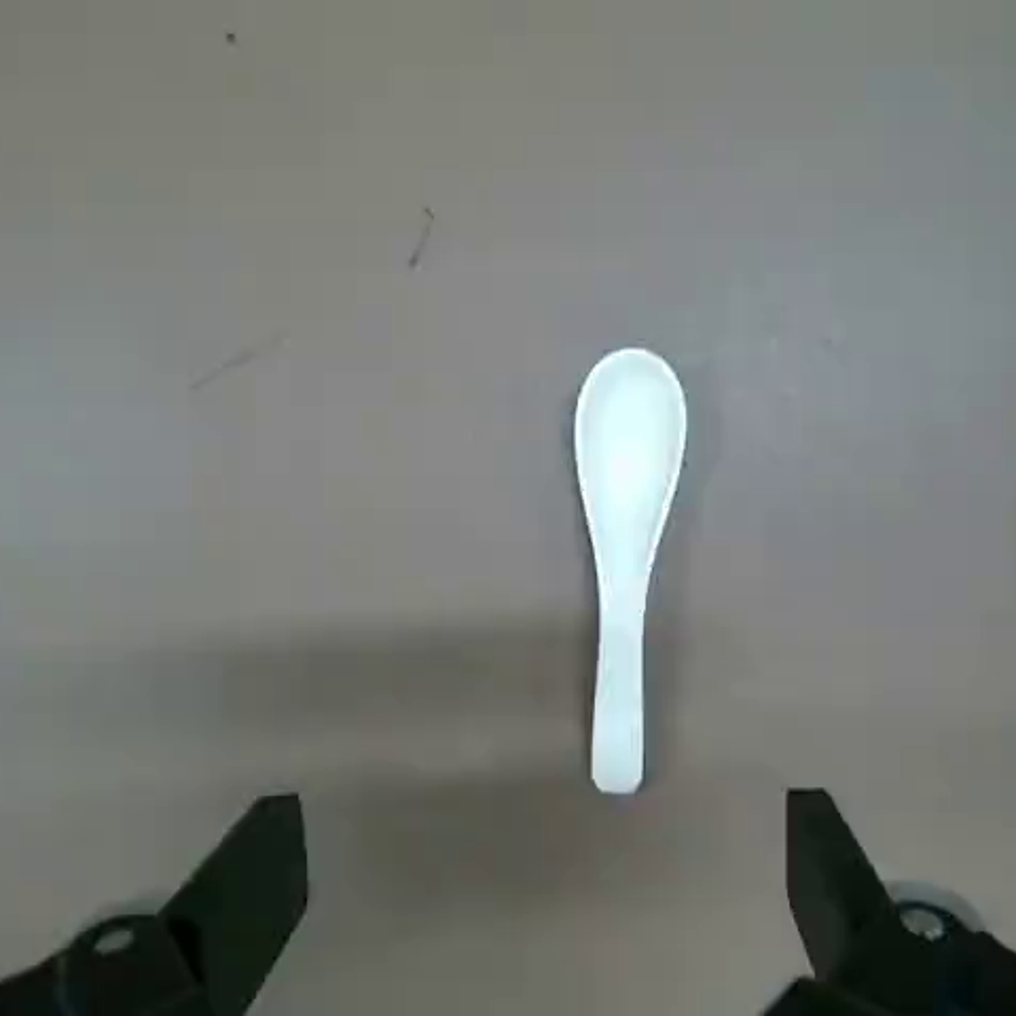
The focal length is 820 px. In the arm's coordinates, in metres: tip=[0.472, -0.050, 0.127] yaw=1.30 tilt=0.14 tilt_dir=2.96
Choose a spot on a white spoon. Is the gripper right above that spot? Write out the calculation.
White spoon: at (629, 407)
Where the gripper would land: (578, 679)
Error right in the image: about 0.018 m
Error up in the image: about 0.089 m
Image right, in the arm's axes = (cos(yaw), sin(yaw)) = (cos(1.30), sin(1.30)) = (0.267, 0.964)
Image up, in the arm's axes = (-sin(yaw), cos(yaw)) = (-0.964, 0.267)
Move = error right * image right + error up * image up = 0.018 * (0.267, 0.964) + 0.089 * (-0.964, 0.267) = (-0.081, 0.041) m
Goal = tip + move = (0.472, -0.050) + (-0.081, 0.041) = (0.391, -0.009) m
Distance to move = sqrt((-0.081)^2 + 0.041^2) = 0.091 m
Lined up (within 0.02 m)? 0.091 >= 0.02, so no
